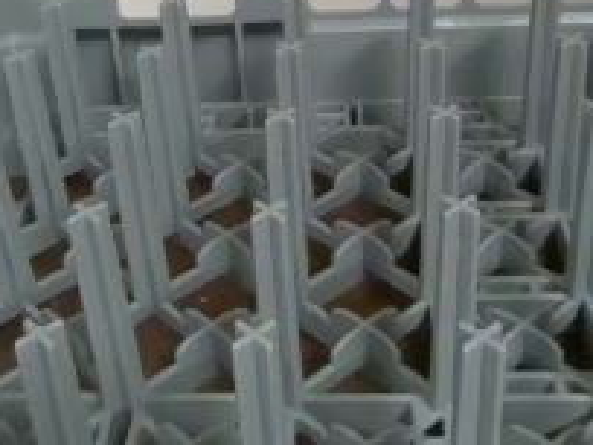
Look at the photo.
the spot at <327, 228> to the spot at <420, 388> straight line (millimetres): 97
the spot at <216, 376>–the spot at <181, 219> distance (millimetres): 88
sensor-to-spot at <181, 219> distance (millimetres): 406
